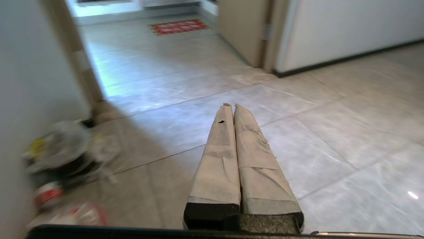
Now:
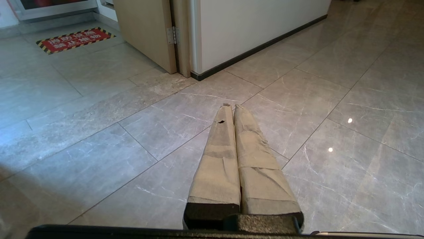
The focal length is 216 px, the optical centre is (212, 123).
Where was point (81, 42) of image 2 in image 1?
[183, 29]
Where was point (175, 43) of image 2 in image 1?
[265, 40]
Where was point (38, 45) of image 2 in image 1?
[149, 28]
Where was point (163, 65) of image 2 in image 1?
[248, 58]
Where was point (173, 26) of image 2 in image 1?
[268, 24]
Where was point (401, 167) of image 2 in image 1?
out of view
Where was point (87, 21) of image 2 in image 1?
[190, 13]
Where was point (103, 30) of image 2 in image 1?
[200, 22]
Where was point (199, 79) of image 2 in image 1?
[279, 76]
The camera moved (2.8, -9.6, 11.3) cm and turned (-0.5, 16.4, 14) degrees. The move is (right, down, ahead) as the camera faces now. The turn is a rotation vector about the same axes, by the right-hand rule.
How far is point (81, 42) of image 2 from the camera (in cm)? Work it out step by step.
Same point in image 1: (183, 29)
Lens distortion: small
With the camera's turn undone = (183, 29) rotated by (0.5, -16.4, -14) degrees = (90, 36)
Parallax in x = 90 − 81 = 9 px, too small to triangulate
Estimated depth ≈ 202.7 cm
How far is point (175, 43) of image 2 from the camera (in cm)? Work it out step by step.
Same point in image 1: (265, 40)
Lens distortion: small
With the camera's turn undone = (265, 40) rotated by (0.5, -16.4, -14) degrees = (181, 36)
Parallax in y = 36 − 43 = -7 px, too small to triangulate
Estimated depth ≈ 142.5 cm
